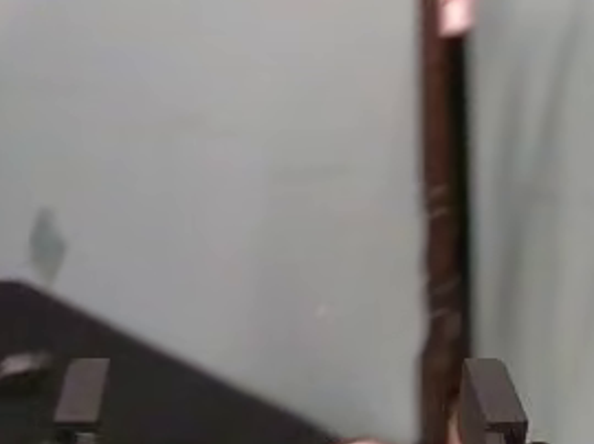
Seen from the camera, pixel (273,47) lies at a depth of 0.532 meters.
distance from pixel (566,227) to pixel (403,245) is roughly 0.105 meters
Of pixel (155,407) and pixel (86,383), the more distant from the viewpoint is pixel (155,407).
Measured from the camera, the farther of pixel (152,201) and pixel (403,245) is pixel (152,201).
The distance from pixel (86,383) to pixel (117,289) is 0.591 meters.
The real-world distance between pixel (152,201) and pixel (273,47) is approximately 0.190 meters.
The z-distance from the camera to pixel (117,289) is 0.736 meters.
